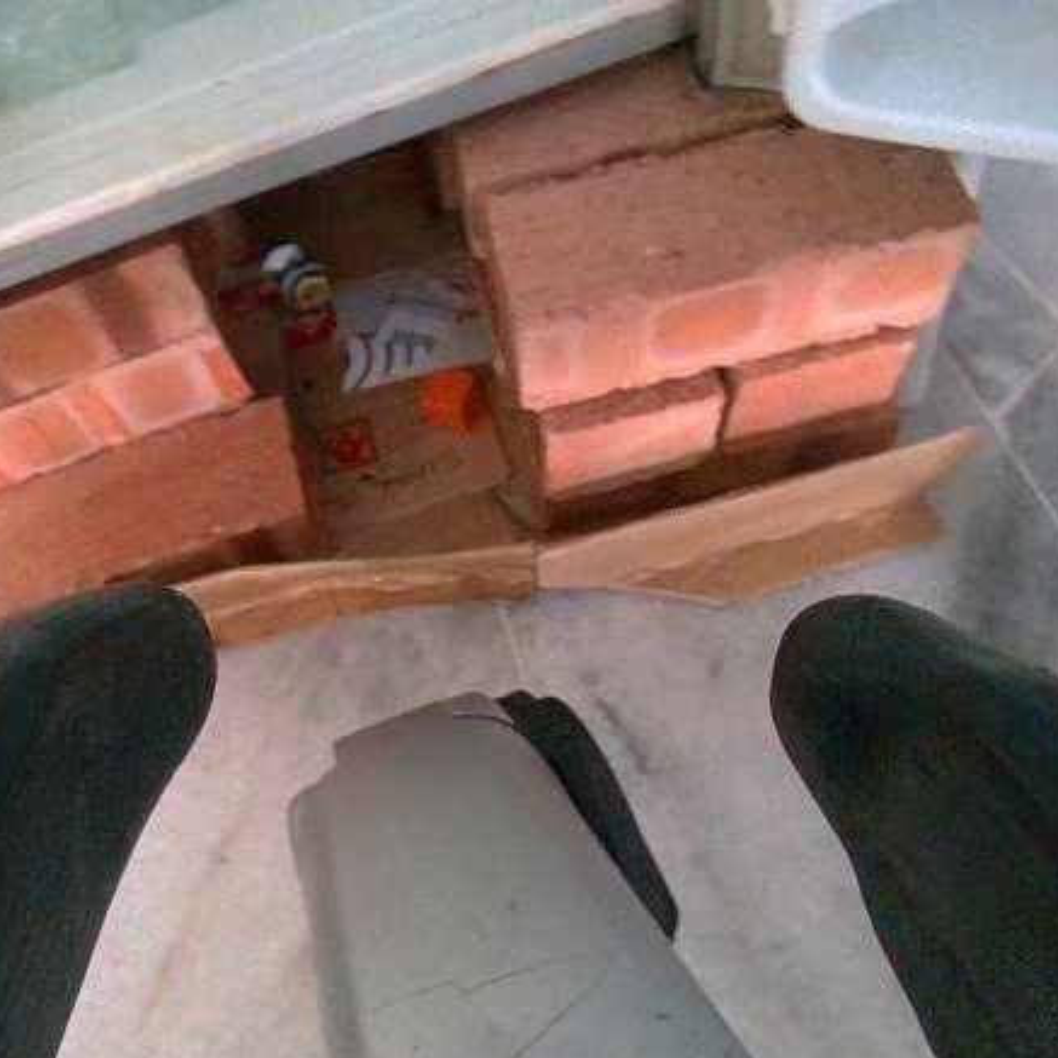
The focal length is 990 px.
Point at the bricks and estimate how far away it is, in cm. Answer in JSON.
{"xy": [705, 269], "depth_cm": 41.7}
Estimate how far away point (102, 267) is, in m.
0.48
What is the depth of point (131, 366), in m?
0.54
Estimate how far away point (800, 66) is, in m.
0.31
